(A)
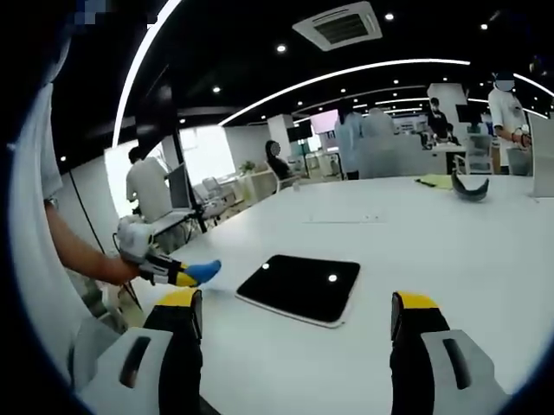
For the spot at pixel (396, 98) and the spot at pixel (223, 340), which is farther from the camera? the spot at pixel (396, 98)
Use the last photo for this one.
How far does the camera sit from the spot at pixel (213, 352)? 210 mm
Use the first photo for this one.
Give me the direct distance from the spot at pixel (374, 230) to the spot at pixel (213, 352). 472 mm
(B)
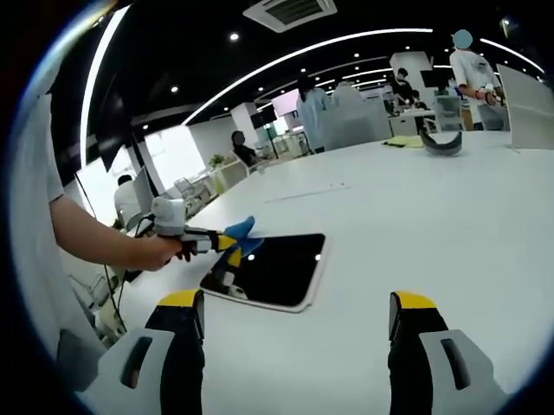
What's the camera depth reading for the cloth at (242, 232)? 408 mm
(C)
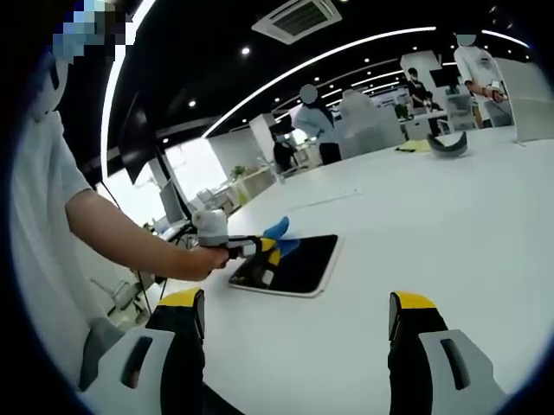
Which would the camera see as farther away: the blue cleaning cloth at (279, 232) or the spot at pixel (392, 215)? the blue cleaning cloth at (279, 232)
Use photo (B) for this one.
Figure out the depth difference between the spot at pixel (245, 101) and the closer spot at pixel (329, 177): 4688 mm
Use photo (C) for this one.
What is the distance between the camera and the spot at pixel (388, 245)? 276 mm
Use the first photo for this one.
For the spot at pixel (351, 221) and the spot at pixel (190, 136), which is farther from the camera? the spot at pixel (190, 136)
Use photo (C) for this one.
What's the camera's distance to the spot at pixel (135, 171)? 832 mm
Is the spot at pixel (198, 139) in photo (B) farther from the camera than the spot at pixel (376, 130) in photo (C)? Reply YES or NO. YES
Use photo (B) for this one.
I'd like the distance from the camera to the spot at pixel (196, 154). 4975 mm
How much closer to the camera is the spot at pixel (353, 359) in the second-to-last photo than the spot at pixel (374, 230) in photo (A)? 337 mm
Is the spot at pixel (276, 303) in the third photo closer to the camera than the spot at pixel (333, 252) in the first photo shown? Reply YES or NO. YES
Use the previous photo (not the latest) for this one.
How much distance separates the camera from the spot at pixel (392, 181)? 415 mm
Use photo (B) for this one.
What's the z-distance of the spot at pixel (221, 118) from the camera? 5549 mm
